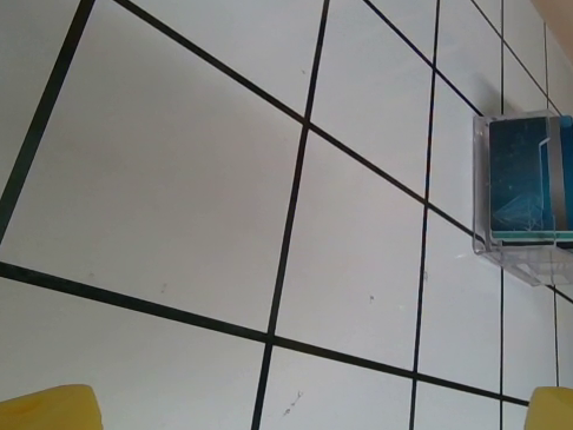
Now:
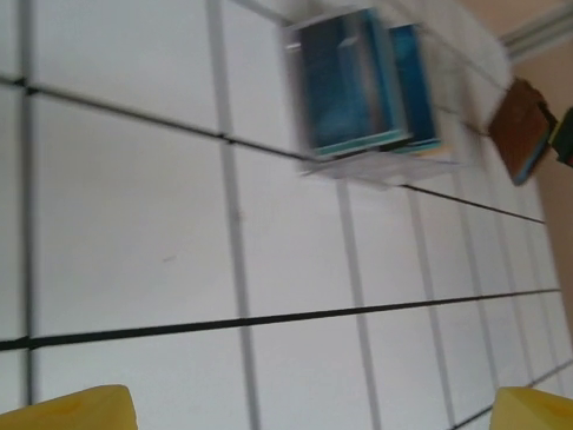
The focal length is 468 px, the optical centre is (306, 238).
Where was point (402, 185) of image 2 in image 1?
[549, 285]
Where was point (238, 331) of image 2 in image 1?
[409, 382]
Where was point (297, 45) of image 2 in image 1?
[485, 136]
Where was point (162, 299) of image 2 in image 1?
[361, 332]
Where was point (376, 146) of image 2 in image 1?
[553, 242]
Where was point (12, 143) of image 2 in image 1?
[291, 166]
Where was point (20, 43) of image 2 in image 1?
[309, 89]
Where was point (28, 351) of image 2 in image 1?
[268, 345]
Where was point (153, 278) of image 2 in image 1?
[359, 311]
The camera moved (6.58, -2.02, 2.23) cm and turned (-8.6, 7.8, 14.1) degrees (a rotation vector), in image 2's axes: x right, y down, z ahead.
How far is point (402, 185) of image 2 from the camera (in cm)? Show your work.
Same point in image 1: (549, 285)
Lens distortion: small
Without the rotation = (549, 285) rotated by (8.6, -7.8, -14.1) degrees = (470, 165)
Shift in x = 470 − 402 = 68 px
Pixels from centre = 470 − 306 = 164 px
Depth = (focal length × move right − pixels from centre × move ahead) / shift = (468 × 6.58 − 164 × 2.23) / 68 = (3079.44 − 365.72) / 68 = 2713.72 / 68 = 39.9 cm
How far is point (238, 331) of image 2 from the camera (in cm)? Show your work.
Same point in image 1: (409, 382)
Lens distortion: small
Without the rotation = (409, 382) rotated by (8.6, -7.8, -14.1) degrees = (364, 286)
Shift in x = 364 − 238 = 126 px
Pixels from centre = 364 − 306 = 58 px
Depth = (focal length × move right − pixels from centre × move ahead) / shift = (468 × 6.58 − 58 × 2.23) / 126 = (3079.44 − 129.34) / 126 = 2950.1 / 126 = 23.4 cm
